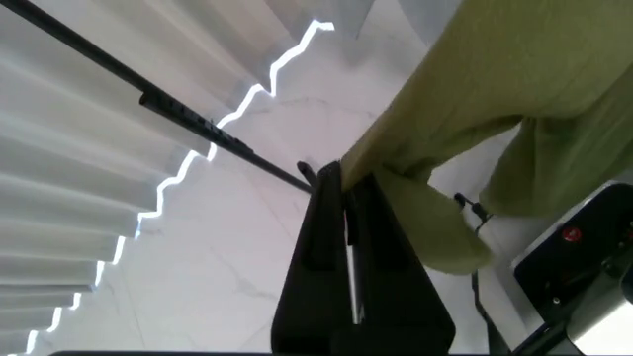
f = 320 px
[request] How far into the scene is the spot at pixel <37, 89>, counting from the camera? No need to be exact.
[reply] 1.0 meters
[request] Estimate depth: the spot at pixel <263, 239>. No need to be exact.
[reply] 1.2 meters
[request] Distance between the spot at pixel <375, 51> and the spot at pixel <31, 107> please
No need to be exact.
[reply] 1.2 meters
[request] Can you tell how far the spot at pixel <31, 107> is from the camera? No need to be exact.
[reply] 1.0 meters
[request] How far into the scene is the spot at pixel <360, 66>, counting from the camera? No need to be exact.
[reply] 1.3 meters
